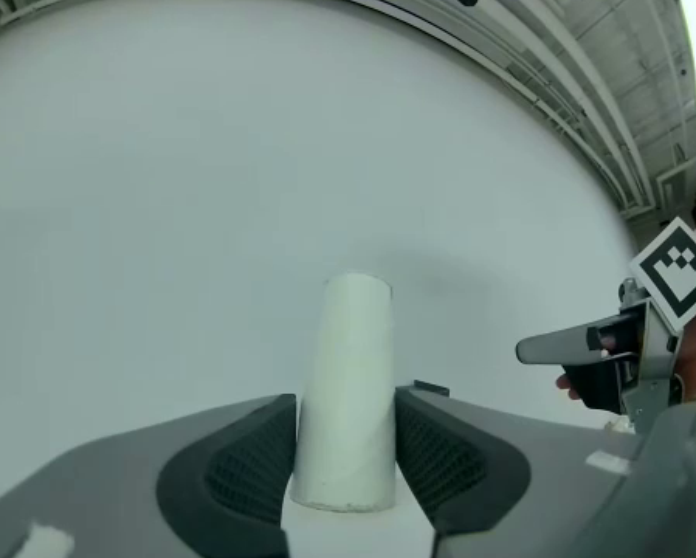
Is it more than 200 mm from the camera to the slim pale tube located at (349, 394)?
No.
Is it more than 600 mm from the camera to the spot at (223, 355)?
No.
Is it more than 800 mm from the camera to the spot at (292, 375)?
No.
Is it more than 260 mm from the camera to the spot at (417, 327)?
Yes.
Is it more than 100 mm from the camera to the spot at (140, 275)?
Yes.
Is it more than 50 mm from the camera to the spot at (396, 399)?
Yes.
